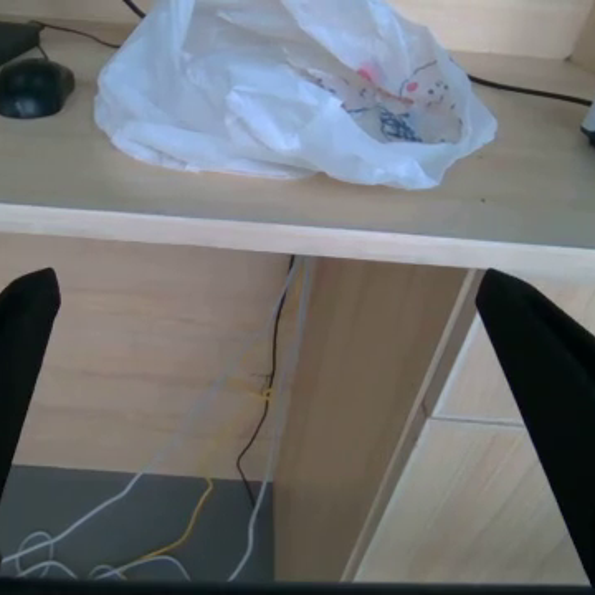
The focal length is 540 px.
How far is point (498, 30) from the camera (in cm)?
67.2
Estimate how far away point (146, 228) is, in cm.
29.9
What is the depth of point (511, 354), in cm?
11.4
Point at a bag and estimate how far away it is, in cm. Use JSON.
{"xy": [285, 83], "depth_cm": 28.0}
